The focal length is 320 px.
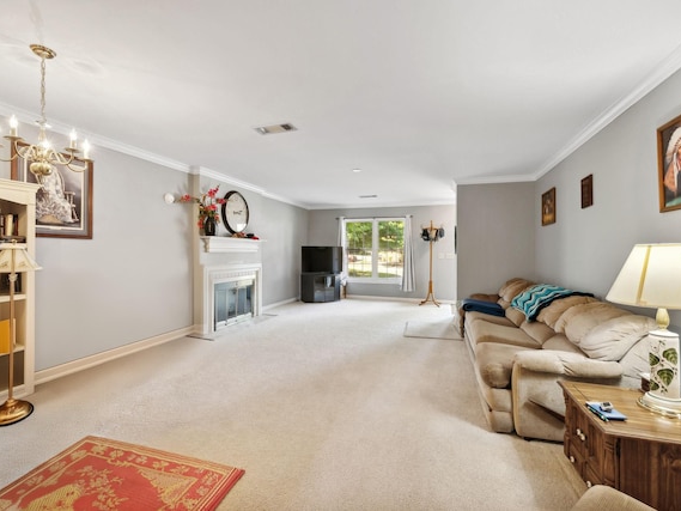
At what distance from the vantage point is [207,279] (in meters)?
4.70

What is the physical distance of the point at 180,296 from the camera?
14.7ft

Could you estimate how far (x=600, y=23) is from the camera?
171 cm

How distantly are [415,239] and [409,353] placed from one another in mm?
4308

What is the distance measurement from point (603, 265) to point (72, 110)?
483cm

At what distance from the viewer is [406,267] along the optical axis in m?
7.80

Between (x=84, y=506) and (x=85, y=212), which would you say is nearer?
(x=84, y=506)

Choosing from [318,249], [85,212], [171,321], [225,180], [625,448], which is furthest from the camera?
[318,249]

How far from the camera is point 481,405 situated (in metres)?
2.64

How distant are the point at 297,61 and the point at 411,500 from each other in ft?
8.47

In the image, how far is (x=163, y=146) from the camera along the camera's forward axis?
3.70 metres

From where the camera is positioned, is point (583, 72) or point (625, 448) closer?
point (625, 448)

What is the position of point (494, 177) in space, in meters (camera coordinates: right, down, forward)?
(2.42, -1.23, 5.12)

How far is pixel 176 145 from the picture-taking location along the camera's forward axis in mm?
3657

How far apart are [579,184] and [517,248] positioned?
178 centimetres

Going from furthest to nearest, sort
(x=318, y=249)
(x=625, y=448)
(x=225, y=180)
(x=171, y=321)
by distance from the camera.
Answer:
(x=318, y=249) → (x=225, y=180) → (x=171, y=321) → (x=625, y=448)

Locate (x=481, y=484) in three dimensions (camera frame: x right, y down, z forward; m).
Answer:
(0.76, 1.24, 1.77)

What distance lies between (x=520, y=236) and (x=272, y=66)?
4.52 meters

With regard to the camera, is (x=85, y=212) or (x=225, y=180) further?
(x=225, y=180)

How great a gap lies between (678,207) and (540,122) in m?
1.46

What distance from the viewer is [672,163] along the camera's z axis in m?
2.03

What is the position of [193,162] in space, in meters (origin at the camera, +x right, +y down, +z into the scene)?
(-2.03, -1.28, 4.37)

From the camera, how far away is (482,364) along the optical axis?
7.95 ft
